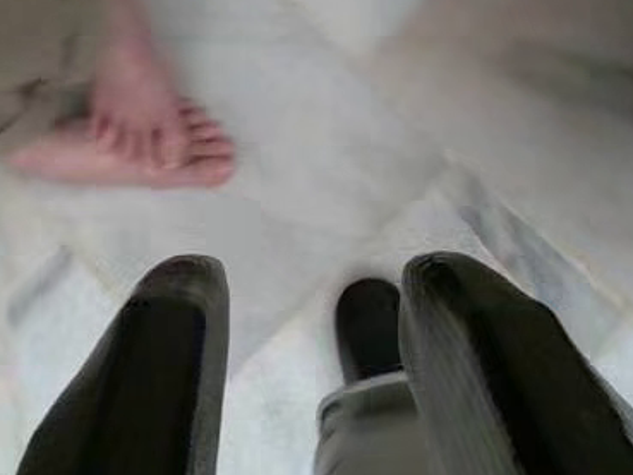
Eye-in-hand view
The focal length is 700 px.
Point (614, 309) is at a depth of 622mm.
Of point (465, 268) and point (311, 304), the more remote from the camera is point (311, 304).
Between point (465, 268) and point (590, 216), the distance is 586mm.
A string stretched from point (191, 122) to point (311, 304) would measure 214mm.
In camera coordinates, point (191, 122) has a depth of 678mm.
From the lens, point (409, 117) is about 668mm away.
